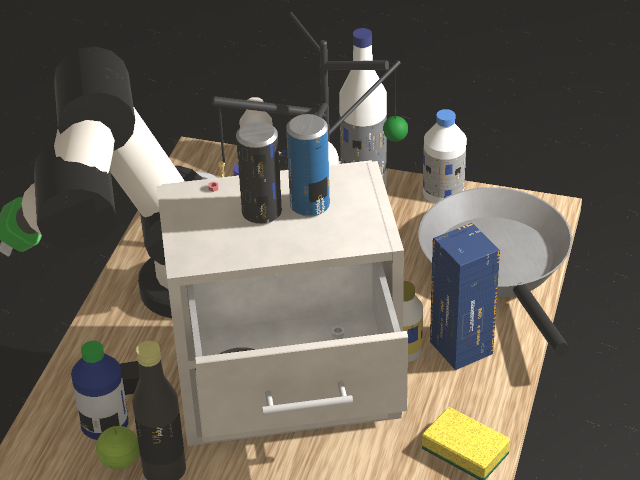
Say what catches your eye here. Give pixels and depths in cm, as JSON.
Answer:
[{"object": "can", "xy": [259, 172], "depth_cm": 196.1}, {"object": "bottle", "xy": [157, 418], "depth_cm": 201.1}]

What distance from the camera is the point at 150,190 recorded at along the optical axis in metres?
2.21

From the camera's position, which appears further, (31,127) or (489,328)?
(31,127)

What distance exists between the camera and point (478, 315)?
220.0cm

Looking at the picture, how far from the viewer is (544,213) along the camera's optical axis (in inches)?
97.10

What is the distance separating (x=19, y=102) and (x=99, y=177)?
2.00 meters

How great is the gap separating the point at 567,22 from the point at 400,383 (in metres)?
2.48

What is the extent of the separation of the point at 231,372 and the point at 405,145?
2008 mm

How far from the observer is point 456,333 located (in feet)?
7.22

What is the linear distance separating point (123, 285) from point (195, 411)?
31.4 centimetres

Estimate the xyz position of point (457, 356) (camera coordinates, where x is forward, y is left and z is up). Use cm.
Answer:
(223.1, -20.0, -16.9)

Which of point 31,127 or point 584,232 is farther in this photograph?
point 31,127

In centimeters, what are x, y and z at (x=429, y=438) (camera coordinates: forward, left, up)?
(211.1, -15.0, -27.3)

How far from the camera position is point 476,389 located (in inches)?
87.35

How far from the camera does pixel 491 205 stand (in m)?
2.50

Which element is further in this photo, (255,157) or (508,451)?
(508,451)

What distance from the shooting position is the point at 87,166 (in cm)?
207.6

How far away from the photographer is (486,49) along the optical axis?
412.7 cm
